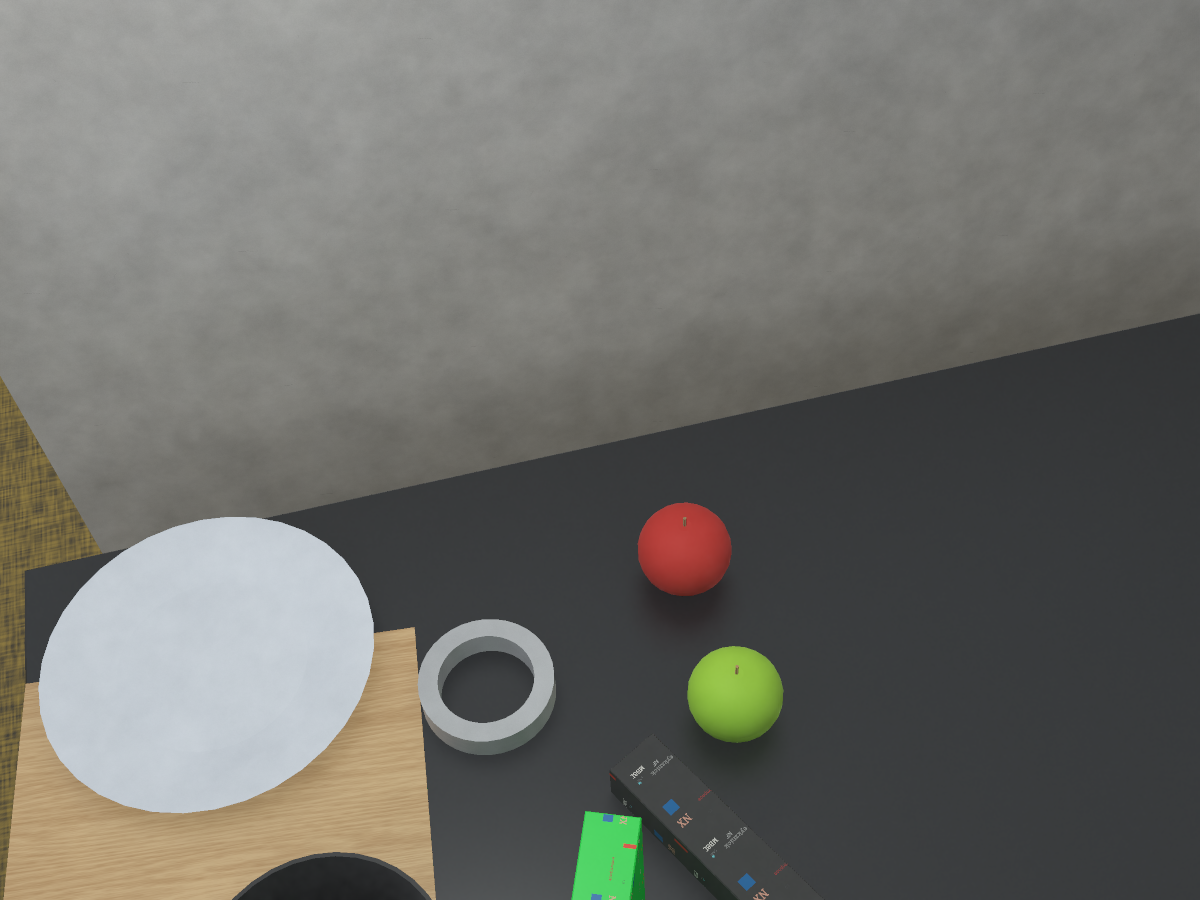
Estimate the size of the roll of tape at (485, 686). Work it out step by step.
Real size ≈ 10.5 cm
Opposite edges: (420, 698), (554, 675)
Size in the image = √((554 - 420)² + (698 - 675)²) = 136 px
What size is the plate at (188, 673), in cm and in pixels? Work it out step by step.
Real size ≈ 26.6 cm
Opposite edges: (50, 742), (361, 587)
Size in the image = √((361 - 50)² + (742 - 587)²) = 347 px
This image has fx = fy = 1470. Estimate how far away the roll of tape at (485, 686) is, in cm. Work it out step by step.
Distance = focal length × real size / size in the image = 1470 × 10.5 / 136 = 113.5 cm
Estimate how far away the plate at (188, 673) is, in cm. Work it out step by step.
Distance = focal length × real size / size in the image = 1470 × 26.6 / 347 = 112.7 cm
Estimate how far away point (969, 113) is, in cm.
138.3
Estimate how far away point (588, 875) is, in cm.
89.3
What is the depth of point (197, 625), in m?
1.209
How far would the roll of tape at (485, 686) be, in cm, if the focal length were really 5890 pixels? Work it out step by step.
Distance = focal length × real size / size in the image = 5890 × 10.5 / 136 = 454.7 cm
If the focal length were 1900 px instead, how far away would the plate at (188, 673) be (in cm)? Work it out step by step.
Distance = focal length × real size / size in the image = 1900 × 26.6 / 347 = 145.6 cm
